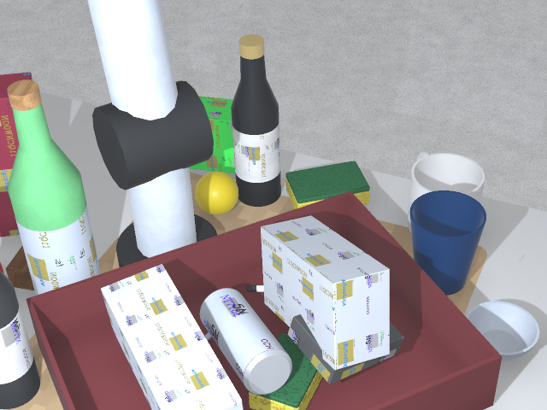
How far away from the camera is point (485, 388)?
0.93 metres

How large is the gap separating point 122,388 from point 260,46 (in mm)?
424

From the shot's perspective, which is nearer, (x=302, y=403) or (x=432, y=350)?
(x=302, y=403)

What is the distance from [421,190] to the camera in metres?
1.11

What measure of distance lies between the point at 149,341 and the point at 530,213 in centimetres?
55.5

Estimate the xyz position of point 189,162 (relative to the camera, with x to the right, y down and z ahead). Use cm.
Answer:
(-9.3, -4.7, 101.3)

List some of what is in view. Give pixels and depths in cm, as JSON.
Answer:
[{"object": "bowl", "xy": [505, 327], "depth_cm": 103.0}, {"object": "bottle", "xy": [48, 199], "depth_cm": 93.6}]

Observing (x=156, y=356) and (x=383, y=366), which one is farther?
(x=383, y=366)

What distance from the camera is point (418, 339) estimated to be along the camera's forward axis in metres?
1.02

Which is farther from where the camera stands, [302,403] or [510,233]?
[510,233]

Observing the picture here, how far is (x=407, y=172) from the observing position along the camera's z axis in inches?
102.13

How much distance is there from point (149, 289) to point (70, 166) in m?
0.15

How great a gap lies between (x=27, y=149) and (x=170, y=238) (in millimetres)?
218

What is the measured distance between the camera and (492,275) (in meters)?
1.10

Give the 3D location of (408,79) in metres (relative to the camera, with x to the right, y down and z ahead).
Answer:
(0.436, -0.409, 2.986)

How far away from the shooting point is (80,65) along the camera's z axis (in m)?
3.11

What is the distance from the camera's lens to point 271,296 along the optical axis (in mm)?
1032

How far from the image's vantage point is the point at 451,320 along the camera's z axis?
3.184ft
